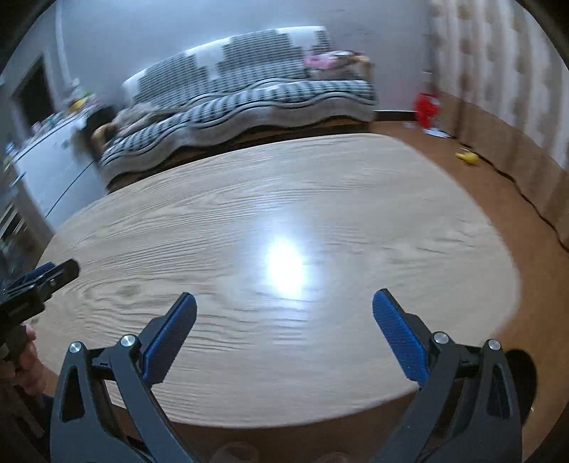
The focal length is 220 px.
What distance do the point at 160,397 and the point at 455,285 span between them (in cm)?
34.1

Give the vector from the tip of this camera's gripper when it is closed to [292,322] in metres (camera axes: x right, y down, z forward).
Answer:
(0.006, 0.050, 0.070)

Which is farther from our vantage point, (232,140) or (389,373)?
(232,140)

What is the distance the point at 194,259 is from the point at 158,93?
5.232 feet

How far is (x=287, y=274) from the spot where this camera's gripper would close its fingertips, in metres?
0.11

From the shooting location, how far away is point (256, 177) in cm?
39.8

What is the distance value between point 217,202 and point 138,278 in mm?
183

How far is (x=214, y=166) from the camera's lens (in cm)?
46.7

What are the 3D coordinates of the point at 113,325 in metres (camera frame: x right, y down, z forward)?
(-0.236, 0.126, 0.209)

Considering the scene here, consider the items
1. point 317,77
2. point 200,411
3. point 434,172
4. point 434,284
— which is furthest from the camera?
point 317,77

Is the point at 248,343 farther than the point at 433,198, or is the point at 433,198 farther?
the point at 433,198

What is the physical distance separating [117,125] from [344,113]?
4.520ft

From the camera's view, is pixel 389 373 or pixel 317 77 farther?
pixel 317 77

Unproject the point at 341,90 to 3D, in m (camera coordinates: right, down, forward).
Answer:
(0.288, -0.729, 0.916)

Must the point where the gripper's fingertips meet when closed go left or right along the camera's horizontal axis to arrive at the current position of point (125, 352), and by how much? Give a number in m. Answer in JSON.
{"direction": "left", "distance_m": 0.059}

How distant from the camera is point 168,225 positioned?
0.34 metres

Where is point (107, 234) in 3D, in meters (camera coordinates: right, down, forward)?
(-0.390, 0.002, 0.360)

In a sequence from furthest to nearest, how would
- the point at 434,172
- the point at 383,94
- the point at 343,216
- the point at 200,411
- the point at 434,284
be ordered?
the point at 383,94
the point at 434,172
the point at 343,216
the point at 434,284
the point at 200,411

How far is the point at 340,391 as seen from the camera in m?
0.14

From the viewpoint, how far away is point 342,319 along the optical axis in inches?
7.59

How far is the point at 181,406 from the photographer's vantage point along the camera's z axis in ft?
0.47

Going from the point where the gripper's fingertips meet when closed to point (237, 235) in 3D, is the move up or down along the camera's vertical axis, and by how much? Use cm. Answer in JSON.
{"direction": "up", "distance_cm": 3.4}

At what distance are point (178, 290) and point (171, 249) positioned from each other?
82 mm

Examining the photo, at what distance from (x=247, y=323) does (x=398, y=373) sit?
153 millimetres

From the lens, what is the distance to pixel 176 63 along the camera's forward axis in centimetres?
106.4

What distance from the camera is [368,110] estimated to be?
0.98m

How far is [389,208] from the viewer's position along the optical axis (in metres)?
0.29
